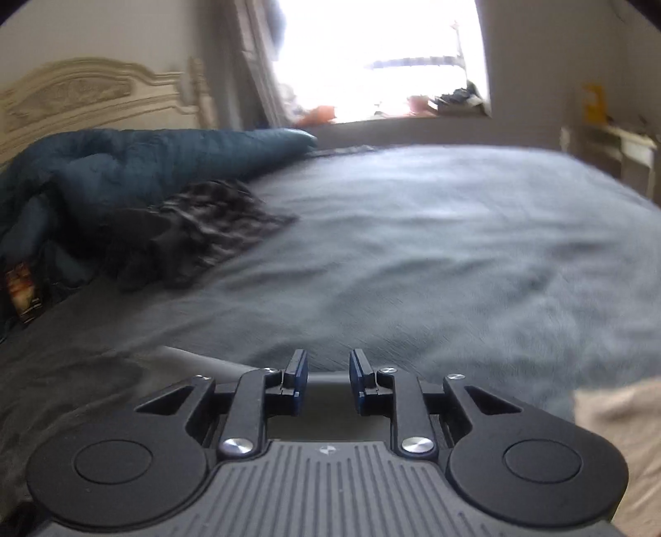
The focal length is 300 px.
The 3D distance between the dark crumpled garment near <194, 231> and point <86, 295> comes to 291 millimeters.
The 3D distance between point <374, 379> and the teal quilt near <124, 165> comes to 913 millimeters.
The 3D distance between point <293, 457> and point <444, 508> comes to 30 millimeters.
The 3D distance between point <444, 100> and point <112, 91> comes to 1954 millimeters.
The teal quilt near <124, 165> is at a depth of 691 millimeters.
